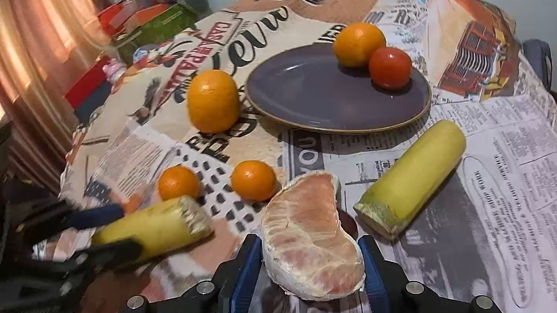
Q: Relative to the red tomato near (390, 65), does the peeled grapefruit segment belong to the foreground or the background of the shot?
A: The foreground.
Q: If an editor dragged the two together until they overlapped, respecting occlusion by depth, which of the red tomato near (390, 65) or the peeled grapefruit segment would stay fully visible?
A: The peeled grapefruit segment.
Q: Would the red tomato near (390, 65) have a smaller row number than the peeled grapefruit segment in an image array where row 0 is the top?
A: Yes.
